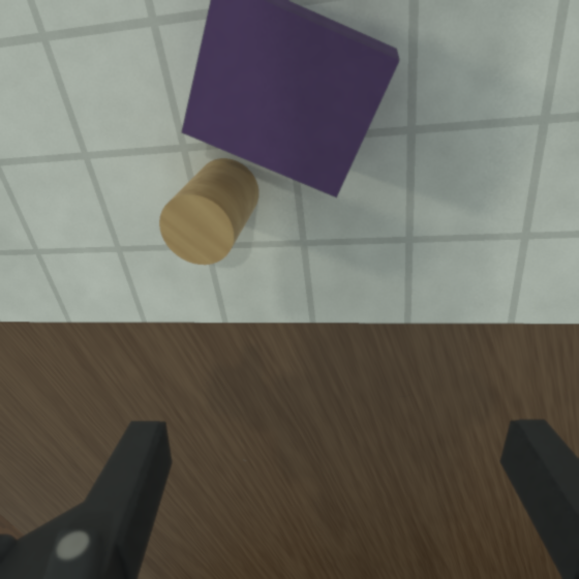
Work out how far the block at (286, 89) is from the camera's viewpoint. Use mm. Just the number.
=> 155
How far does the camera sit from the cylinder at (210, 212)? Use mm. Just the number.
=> 175
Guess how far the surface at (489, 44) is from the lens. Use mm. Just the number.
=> 169
